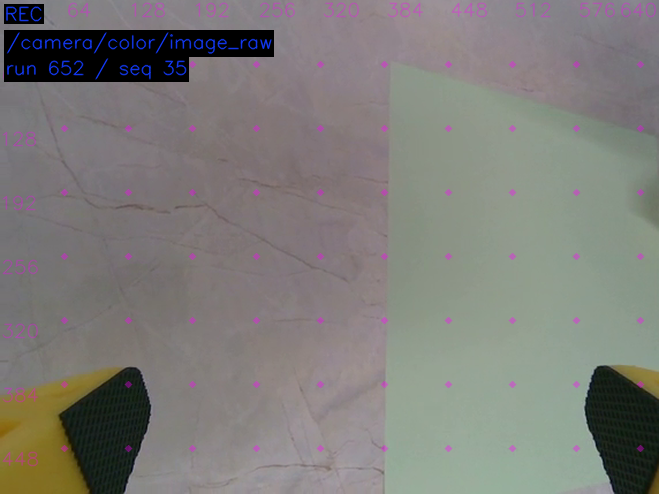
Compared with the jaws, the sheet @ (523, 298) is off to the right.
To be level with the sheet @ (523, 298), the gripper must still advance 10.7cm.
